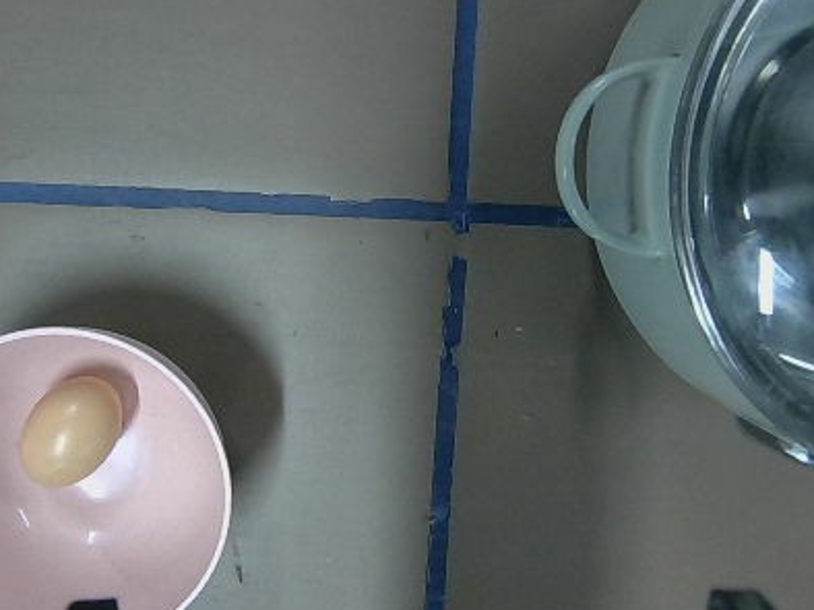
Operator: dist the pot @ [637, 261] to the egg @ [71, 427]?
A. 42 cm B. 66 cm C. 26 cm
Robot: C.
Operator: I need the width of the egg.
A. 4 cm B. 6 cm
Robot: B.
Operator: Between the egg and the pot, what's closest to the camera?
A. the egg B. the pot
Robot: B.
